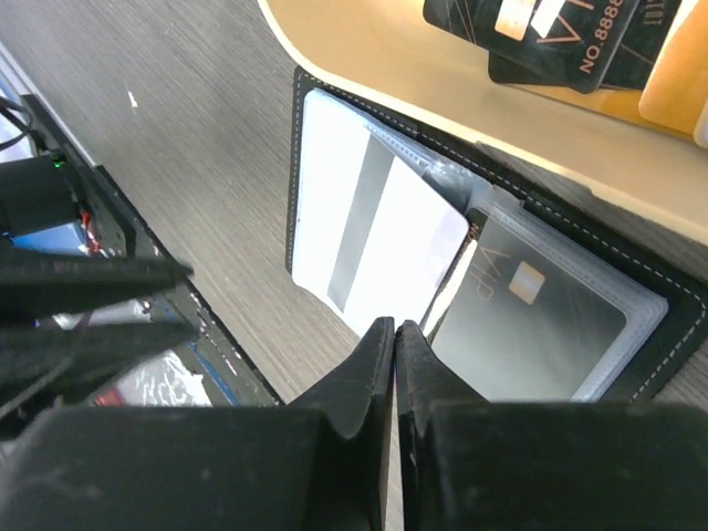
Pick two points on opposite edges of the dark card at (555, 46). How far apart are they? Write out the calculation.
Actual size ≈ 3.3 cm
Opposite edges: (482, 46), (616, 46)
Size in pixels = 616 − 482 = 134 px
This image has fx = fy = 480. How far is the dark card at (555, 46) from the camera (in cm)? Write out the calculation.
Distance from the camera = focal length × actual size ÷ size in pixels = 480 × 3.3 ÷ 134 = 11.8 cm
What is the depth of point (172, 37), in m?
0.243
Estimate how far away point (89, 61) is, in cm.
33.0
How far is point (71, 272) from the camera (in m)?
0.149
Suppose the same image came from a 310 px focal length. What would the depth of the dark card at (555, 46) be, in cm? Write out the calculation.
Distance from the camera = focal length × actual size ÷ size in pixels = 310 × 3.3 ÷ 134 = 7.6 cm
